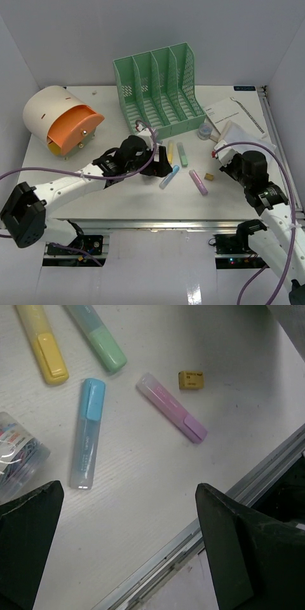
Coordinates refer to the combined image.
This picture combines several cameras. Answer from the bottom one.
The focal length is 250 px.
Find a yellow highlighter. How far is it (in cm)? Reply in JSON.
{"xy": [43, 343], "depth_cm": 23.2}
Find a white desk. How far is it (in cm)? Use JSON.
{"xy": [148, 489], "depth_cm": 31.2}
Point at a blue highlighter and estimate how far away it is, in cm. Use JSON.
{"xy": [86, 432], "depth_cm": 25.8}
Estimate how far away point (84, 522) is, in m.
0.274
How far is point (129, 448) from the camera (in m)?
0.297
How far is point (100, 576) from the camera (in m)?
0.285
